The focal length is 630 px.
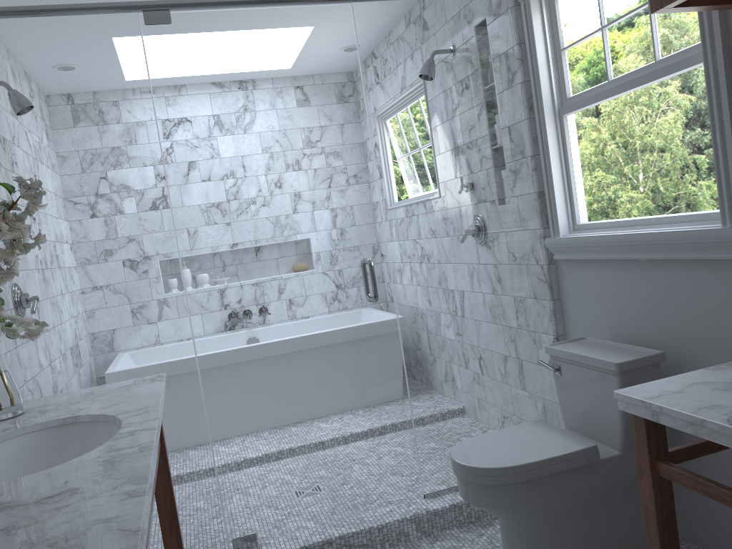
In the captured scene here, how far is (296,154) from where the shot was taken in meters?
7.14

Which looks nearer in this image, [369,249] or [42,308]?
[42,308]

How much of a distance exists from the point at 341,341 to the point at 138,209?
106 inches

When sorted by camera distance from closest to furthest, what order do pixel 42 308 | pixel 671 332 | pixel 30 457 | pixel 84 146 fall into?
pixel 30 457, pixel 671 332, pixel 42 308, pixel 84 146

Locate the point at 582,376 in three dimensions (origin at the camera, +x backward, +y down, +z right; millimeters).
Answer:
(-2296, 369, 786)

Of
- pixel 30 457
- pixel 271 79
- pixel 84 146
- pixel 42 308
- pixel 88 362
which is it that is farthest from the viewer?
pixel 271 79

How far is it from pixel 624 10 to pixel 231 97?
10.1 meters

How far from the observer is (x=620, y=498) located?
7.24 ft

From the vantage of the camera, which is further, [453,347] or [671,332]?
[453,347]

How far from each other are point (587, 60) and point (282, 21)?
375 inches

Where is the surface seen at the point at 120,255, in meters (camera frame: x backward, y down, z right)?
(-6.47, -0.19, -2.51)

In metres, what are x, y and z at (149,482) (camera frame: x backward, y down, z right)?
(-1.19, 0.39, -0.40)

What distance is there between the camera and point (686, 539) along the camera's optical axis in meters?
2.30

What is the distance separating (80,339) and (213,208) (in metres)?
1.85

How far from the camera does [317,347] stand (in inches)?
222

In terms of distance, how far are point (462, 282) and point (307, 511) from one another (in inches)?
98.4

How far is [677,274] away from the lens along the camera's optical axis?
2134mm

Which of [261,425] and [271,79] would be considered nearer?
[261,425]

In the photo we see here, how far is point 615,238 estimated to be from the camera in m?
2.33

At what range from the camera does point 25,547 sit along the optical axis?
3.18 ft

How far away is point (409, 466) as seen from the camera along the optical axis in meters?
4.80

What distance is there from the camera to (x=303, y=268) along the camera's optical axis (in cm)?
663

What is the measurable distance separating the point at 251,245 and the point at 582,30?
10.9 metres
